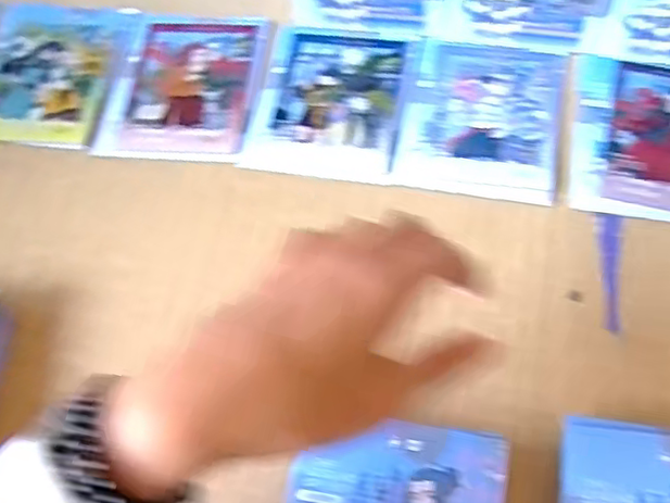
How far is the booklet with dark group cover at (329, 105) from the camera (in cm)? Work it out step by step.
Opposite edges: (237, 164), (419, 40)
Actual size ≈ 16.4 cm
Size in pixels = √((419 − 237)² + (164 − 40)²) = 220 px
Focal length ≈ 660 px
Distance = focal length × actual size ÷ size in pixels = 660 × 16.4 ÷ 220 = 49.2 cm
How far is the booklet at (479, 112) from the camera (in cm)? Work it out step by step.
Opposite edges: (401, 110), (559, 131)
Actual size ≈ 11.6 cm
Size in pixels = √((559 − 401)² + (131 − 110)²) = 159 px
Distance = focal length × actual size ÷ size in pixels = 660 × 11.6 ÷ 159 = 48.2 cm
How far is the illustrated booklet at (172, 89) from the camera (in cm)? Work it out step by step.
Opposite edges: (93, 153), (273, 27)
Actual size ≈ 17.0 cm
Size in pixels = √((273 − 93)² + (153 − 27)²) = 220 px
Distance = focal length × actual size ÷ size in pixels = 660 × 17.0 ÷ 220 = 51.0 cm
